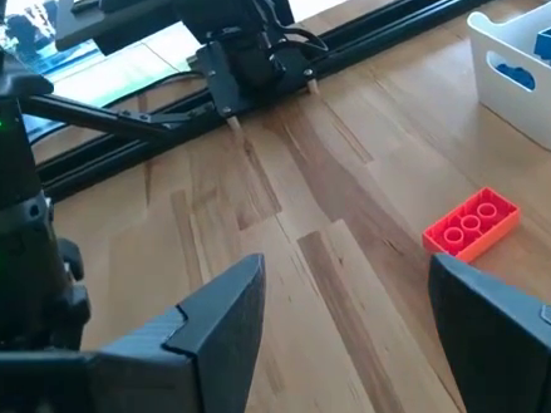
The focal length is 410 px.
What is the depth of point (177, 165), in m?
0.476
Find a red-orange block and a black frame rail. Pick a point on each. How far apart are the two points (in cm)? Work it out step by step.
Red-orange block: pixel (482, 220), depth ≈ 29.4 cm
Black frame rail: pixel (88, 163), depth ≈ 49.7 cm
Gap in the image plane ≈ 40.4 cm
Depth gap = 49.7 − 29.4 = 20.3 cm
Distance = √(gap in the image plane² + depth gap²) = √(40.4² + 20.3²) = 45.2 cm
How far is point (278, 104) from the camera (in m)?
0.503
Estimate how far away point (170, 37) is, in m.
0.758
